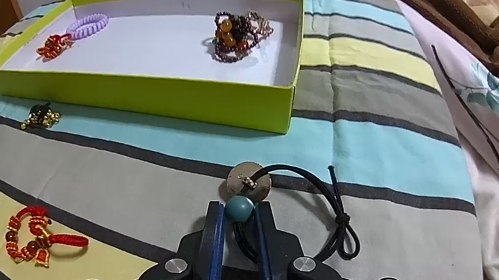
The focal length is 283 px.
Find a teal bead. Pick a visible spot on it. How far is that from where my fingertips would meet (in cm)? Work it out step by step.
Where the fingertips would meet: pixel (238, 217), depth ≈ 12.9 cm
Teal bead: pixel (239, 207), depth ≈ 11.7 cm
Ahead = object depth − fingertip depth = 11.7 − 12.9 = -1.2 cm
Right of the fingertips ≈ 0.0 cm
Down from the fingertips ≈ -0.8 cm
Distance = √(ahead² + right² + down²) = √((-1.2)² + 0.0² + (-0.8)²) = 1.4 cm
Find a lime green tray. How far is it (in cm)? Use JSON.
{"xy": [155, 97], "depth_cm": 15.9}
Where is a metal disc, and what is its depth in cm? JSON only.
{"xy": [250, 186], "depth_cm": 13.0}
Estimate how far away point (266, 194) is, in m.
0.13
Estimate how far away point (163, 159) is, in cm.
15.3
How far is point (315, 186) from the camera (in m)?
0.14
